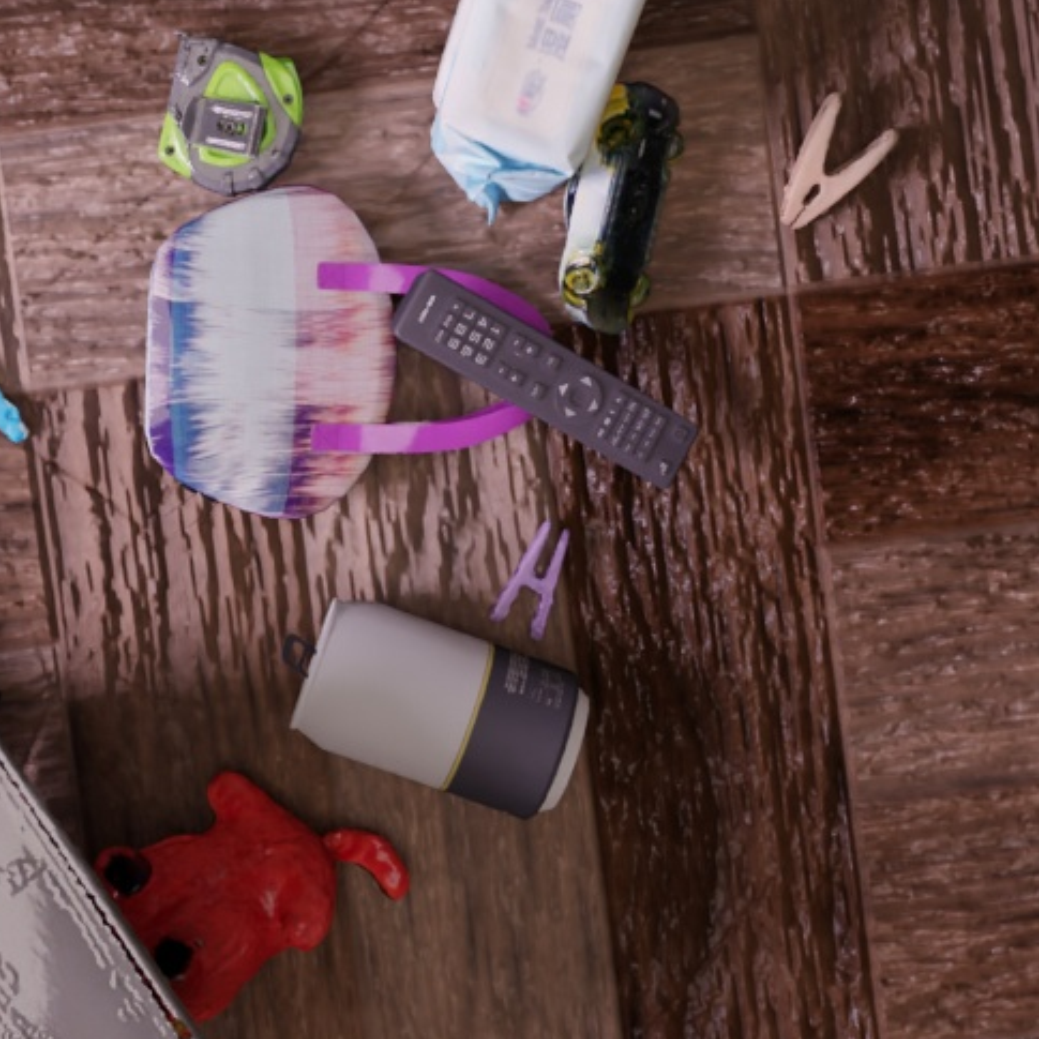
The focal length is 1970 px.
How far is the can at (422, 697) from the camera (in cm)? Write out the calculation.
Edge pixels: (309, 662), (578, 757)
True size ≈ 12.0 cm
Size in the image = √((578 − 309)² + (757 − 662)²) = 285 px
Depth = focal length × true size ÷ size in the image = 1970 × 12.0 ÷ 285 = 82.9 cm
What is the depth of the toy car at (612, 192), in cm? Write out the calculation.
Edge pixels: (644, 82), (586, 327)
True size ≈ 10.6 cm
Size in the image = √((644 − 586)² + (327 − 82)²) = 252 px
Depth = focal length × true size ÷ size in the image = 1970 × 10.6 ÷ 252 = 82.9 cm
